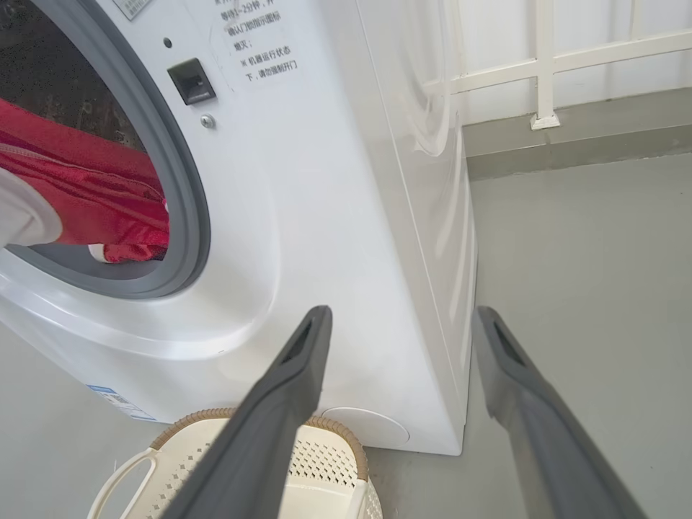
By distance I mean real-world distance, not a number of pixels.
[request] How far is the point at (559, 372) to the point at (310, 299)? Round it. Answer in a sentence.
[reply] As the crow flies, the point at (559, 372) to the point at (310, 299) is 0.39 m.
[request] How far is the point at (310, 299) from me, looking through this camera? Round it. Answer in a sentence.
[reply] Relative to the camera, the point at (310, 299) sits at a depth of 0.28 m.
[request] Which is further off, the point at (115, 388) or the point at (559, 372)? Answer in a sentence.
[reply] Of the point at (115, 388) and the point at (559, 372), the camera is farther from the point at (115, 388).
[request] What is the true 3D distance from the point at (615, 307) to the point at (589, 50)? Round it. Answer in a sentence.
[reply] The 3D distance between the point at (615, 307) and the point at (589, 50) comes to 0.69 m.
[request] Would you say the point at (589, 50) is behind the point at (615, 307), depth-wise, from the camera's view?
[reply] Yes
